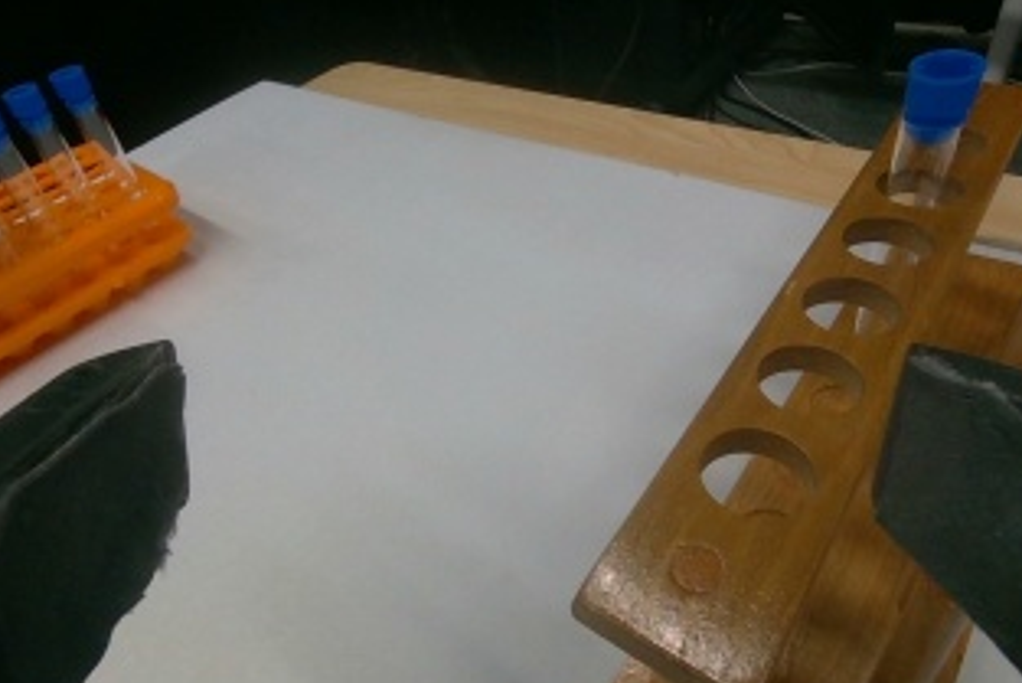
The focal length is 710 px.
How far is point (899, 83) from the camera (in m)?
1.679
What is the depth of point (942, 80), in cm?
17.8
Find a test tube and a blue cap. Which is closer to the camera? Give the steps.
Test tube: pixel (70, 80), depth: about 34.0 cm
Blue cap: pixel (945, 73), depth: about 18.1 cm
Compare the depths: 18.1 < 34.0
Answer: blue cap
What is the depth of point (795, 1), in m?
1.872
